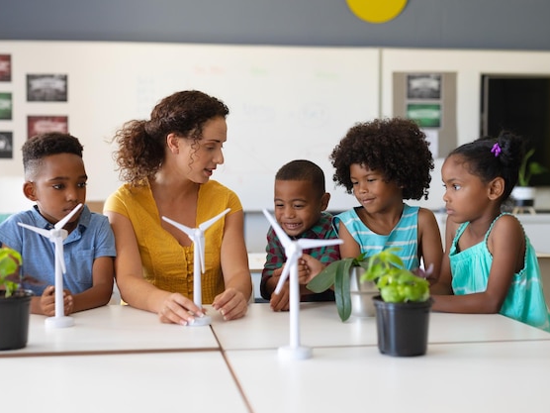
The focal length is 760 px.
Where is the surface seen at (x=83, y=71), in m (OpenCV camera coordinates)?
(-1.22, -0.86, 4.87)

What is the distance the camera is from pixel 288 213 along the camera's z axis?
2.31m

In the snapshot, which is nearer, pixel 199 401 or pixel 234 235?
pixel 199 401

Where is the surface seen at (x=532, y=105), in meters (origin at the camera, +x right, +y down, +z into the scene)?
(1.80, -0.70, 5.34)

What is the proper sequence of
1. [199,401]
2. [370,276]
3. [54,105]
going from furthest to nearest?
1. [54,105]
2. [370,276]
3. [199,401]

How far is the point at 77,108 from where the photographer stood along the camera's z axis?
4882mm

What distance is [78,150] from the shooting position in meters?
2.15

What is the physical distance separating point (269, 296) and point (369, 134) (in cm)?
59

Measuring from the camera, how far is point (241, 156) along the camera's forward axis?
16.6 feet

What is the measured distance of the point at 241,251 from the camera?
216 centimetres

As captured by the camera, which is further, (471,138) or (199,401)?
(471,138)

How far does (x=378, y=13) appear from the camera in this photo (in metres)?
5.22

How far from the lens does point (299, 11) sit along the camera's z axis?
517 cm

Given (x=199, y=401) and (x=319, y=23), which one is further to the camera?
(x=319, y=23)

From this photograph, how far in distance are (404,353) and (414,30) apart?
427 cm

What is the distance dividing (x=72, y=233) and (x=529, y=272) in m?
1.20

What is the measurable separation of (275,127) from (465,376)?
3955mm

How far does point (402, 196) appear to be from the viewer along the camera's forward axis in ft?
7.60

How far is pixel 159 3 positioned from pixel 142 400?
14.0ft

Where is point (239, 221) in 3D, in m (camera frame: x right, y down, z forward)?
(-0.10, 0.04, 2.22)

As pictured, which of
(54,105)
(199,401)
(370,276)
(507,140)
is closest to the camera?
(199,401)

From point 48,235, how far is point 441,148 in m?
4.04

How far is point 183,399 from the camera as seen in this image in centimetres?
109
